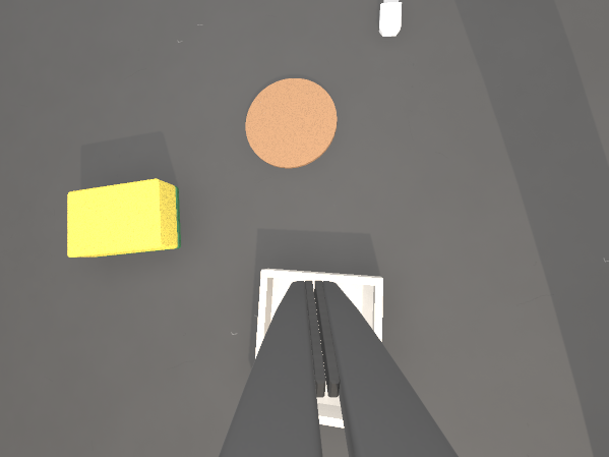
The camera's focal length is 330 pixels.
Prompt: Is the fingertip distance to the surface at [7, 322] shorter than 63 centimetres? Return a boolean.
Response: True

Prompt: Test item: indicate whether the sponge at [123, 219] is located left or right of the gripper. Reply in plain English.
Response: The sponge at [123, 219]? left.

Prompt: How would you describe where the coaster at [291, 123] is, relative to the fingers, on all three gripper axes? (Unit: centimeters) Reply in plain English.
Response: 0.1 centimetres to the left, 1.0 centimetres up and 25.0 centimetres forward from the fingertips.

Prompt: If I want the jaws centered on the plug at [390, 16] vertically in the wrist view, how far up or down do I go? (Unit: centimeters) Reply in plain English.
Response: Jog 10.5 centimetres up.

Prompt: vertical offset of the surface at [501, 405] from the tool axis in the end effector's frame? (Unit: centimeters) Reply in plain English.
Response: Estimate: 18.7 centimetres down.

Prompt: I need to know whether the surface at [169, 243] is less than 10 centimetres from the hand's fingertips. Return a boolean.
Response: False

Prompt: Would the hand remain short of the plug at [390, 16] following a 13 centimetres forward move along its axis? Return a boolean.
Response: True

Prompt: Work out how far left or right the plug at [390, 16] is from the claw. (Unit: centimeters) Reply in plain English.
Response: Around 9.4 centimetres to the right.

